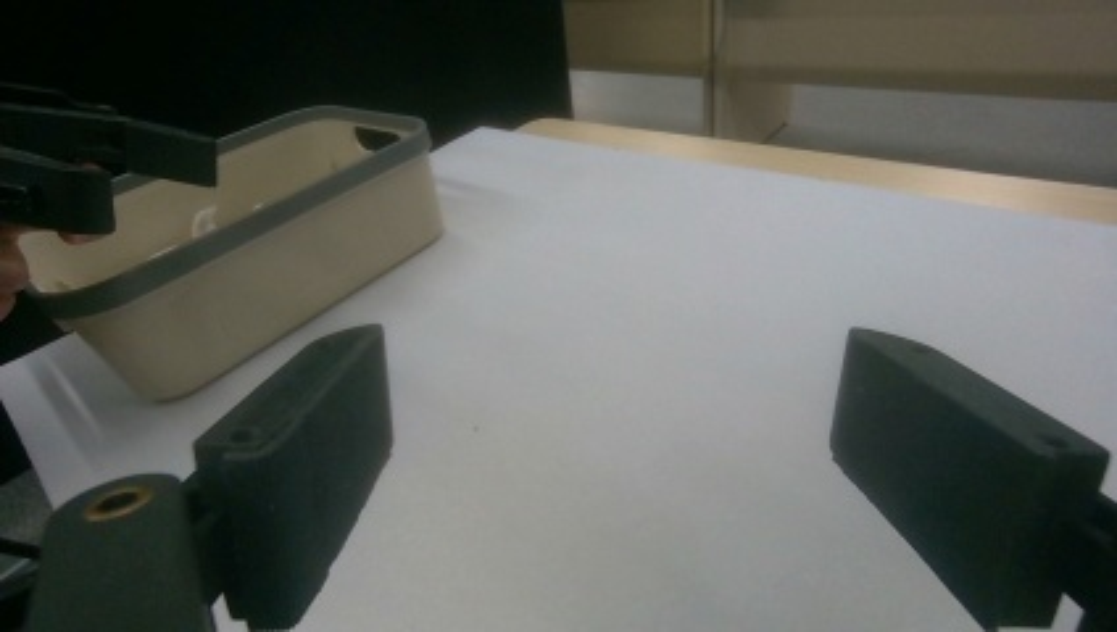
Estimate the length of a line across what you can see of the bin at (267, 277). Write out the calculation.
Physical size: about 24.8 cm
Opposite edges: (76, 333), (427, 130)
Size in pixels = sqrt((427 - 76)^2 + (333 - 130)^2) = 405 px
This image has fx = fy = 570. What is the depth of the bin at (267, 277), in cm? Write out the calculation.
Distance = focal length * physical size / size in pixels = 570 * 24.8 / 405 = 34.9 cm
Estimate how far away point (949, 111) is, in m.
2.114
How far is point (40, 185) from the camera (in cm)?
19.2
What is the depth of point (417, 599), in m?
0.228
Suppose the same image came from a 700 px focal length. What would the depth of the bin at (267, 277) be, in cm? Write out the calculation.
Distance = focal length * physical size / size in pixels = 700 * 24.8 / 405 = 42.9 cm
